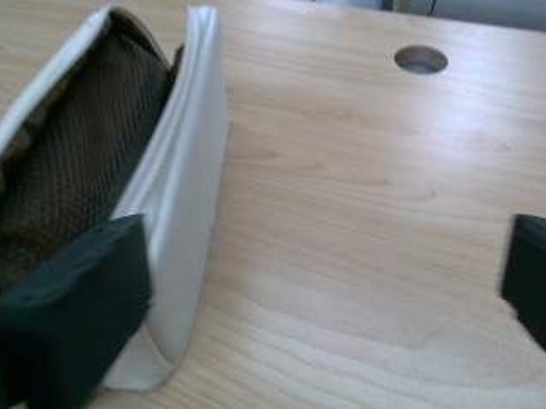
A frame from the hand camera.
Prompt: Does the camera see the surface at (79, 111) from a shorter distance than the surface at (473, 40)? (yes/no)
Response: yes

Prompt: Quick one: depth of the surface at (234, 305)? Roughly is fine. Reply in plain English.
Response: The estimated depth of the surface at (234, 305) from the camera is 0.21 metres.

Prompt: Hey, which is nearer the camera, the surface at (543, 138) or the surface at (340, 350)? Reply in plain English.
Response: Comparing how far the surface at (543, 138) and the surface at (340, 350) are from the camera, the nearer is the surface at (340, 350).

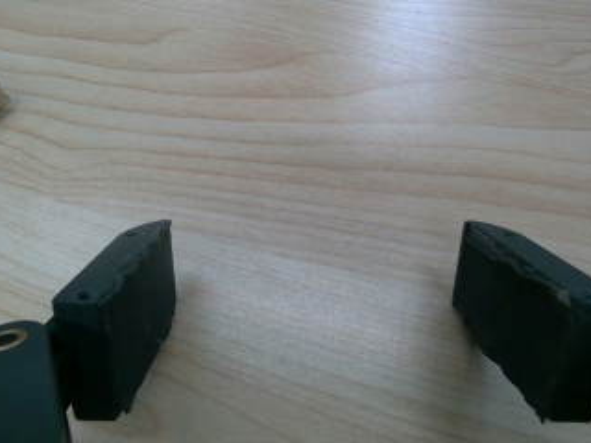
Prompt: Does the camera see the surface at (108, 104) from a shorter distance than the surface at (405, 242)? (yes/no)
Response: no

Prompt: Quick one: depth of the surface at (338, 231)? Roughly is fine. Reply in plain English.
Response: The estimated depth of the surface at (338, 231) from the camera is 0.11 metres.

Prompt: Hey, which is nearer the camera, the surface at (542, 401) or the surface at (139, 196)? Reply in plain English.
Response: Comparing how far the surface at (542, 401) and the surface at (139, 196) are from the camera, the nearer is the surface at (542, 401).

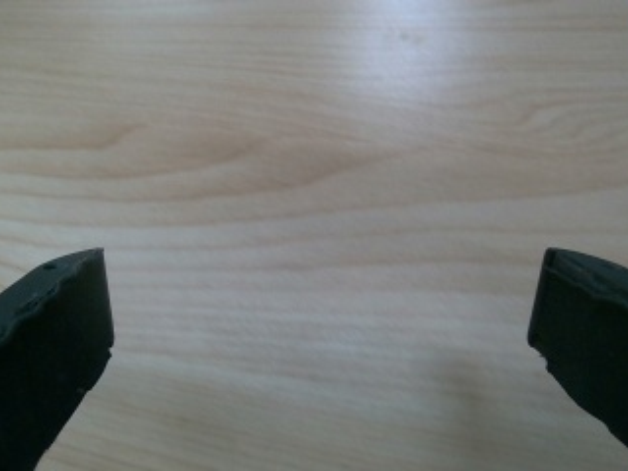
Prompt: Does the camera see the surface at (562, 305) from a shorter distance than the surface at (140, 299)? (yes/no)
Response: yes

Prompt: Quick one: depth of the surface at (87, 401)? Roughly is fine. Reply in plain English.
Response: The estimated depth of the surface at (87, 401) from the camera is 0.11 metres.

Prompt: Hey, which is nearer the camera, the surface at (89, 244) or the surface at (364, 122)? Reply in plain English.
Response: Comparing how far the surface at (89, 244) and the surface at (364, 122) are from the camera, the nearer is the surface at (89, 244).

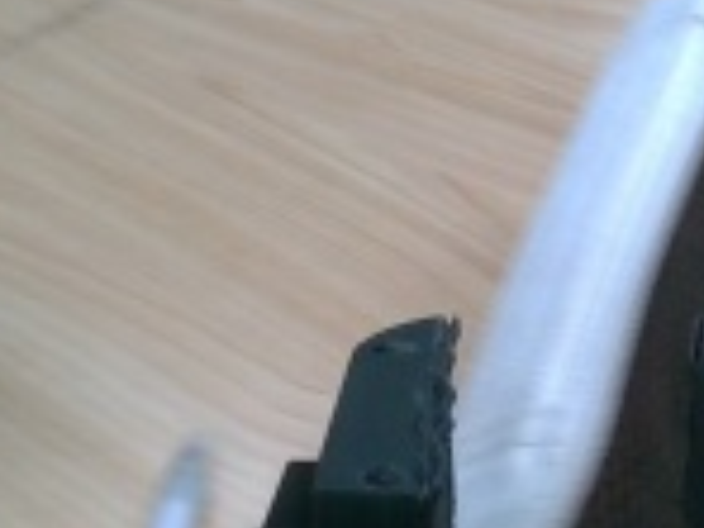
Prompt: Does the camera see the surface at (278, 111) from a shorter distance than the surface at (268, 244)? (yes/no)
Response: no

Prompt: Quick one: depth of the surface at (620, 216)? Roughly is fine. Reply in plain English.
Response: The estimated depth of the surface at (620, 216) from the camera is 0.17 metres.

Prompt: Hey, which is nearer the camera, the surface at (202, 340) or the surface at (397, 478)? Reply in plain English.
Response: Comparing how far the surface at (202, 340) and the surface at (397, 478) are from the camera, the nearer is the surface at (397, 478).

